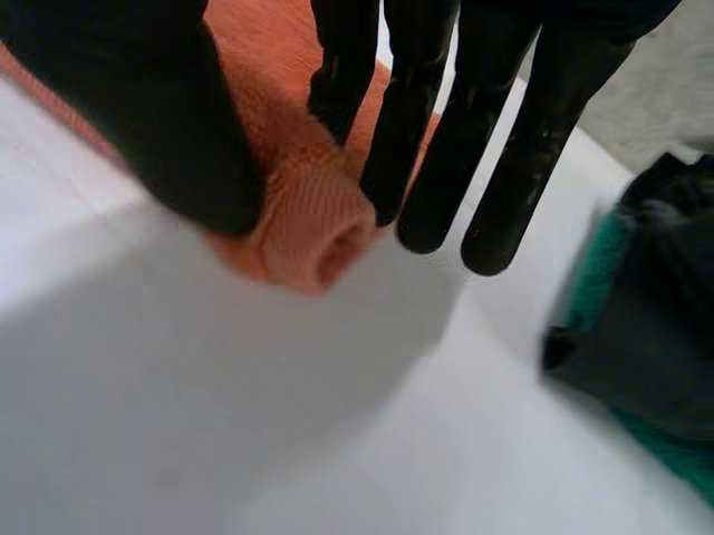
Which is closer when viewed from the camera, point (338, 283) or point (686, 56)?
point (338, 283)

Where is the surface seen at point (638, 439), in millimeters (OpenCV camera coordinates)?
(115, 71, 175)

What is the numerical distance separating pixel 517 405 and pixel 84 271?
0.454ft

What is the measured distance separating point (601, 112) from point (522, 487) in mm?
514

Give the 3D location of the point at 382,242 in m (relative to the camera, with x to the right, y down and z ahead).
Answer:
(0.011, -0.008, 0.170)

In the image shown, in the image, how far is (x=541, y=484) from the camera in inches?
5.32

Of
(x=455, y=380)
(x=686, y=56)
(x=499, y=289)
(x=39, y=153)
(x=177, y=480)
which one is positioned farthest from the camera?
(x=686, y=56)

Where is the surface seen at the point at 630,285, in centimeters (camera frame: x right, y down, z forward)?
(9.1, 0.7, 14.2)

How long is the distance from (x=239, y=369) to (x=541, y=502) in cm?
9.9

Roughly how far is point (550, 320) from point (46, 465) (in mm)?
188

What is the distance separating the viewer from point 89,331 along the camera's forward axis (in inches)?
3.81

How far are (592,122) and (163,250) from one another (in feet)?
1.806

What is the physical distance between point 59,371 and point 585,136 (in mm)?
564

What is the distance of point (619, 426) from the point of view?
17.5cm

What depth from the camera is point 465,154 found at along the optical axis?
123mm

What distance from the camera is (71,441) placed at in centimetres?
8.3

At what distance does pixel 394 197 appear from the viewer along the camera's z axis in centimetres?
13.9

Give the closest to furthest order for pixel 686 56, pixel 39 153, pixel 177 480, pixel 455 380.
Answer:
pixel 177 480, pixel 39 153, pixel 455 380, pixel 686 56

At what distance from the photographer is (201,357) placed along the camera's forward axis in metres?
0.106

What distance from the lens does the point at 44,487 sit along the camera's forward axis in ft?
0.253

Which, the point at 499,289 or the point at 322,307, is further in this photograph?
the point at 499,289

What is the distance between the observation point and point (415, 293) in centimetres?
16.2

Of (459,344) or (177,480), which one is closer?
(177,480)
